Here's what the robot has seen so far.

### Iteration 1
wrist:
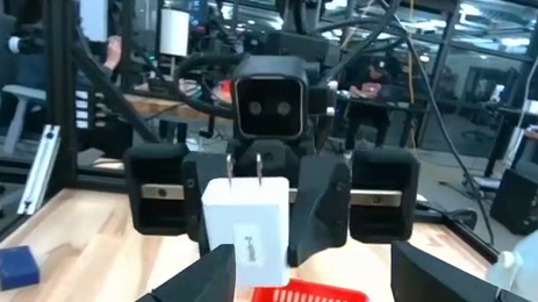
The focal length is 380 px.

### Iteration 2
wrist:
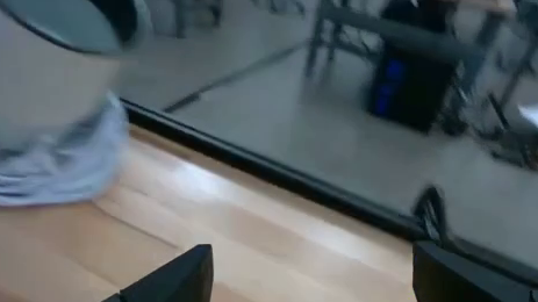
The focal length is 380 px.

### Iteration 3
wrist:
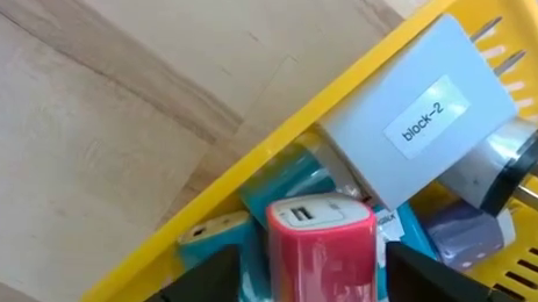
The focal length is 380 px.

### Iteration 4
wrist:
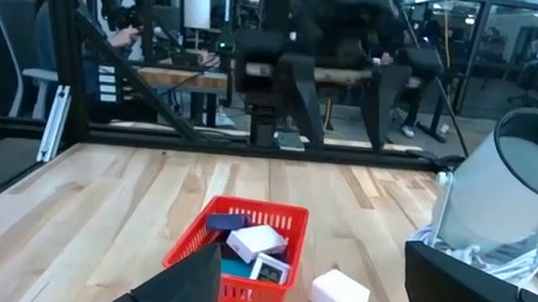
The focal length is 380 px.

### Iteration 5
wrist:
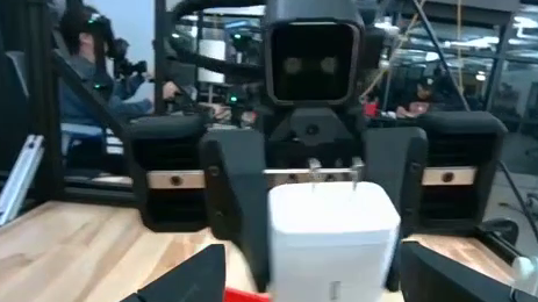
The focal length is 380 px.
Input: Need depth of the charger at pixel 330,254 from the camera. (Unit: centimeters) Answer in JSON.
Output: {"result_cm": 11.3}
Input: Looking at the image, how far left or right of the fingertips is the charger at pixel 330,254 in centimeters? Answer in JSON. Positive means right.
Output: {"right_cm": 0.3}
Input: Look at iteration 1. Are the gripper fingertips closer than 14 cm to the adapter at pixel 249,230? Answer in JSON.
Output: {"result": true}
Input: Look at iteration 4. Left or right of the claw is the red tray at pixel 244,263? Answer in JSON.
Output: {"result": "left"}
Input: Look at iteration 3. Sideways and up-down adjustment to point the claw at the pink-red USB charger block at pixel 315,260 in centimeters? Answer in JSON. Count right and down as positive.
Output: {"right_cm": -0.3, "down_cm": -1.0}
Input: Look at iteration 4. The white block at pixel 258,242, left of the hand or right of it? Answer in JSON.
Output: {"result": "left"}
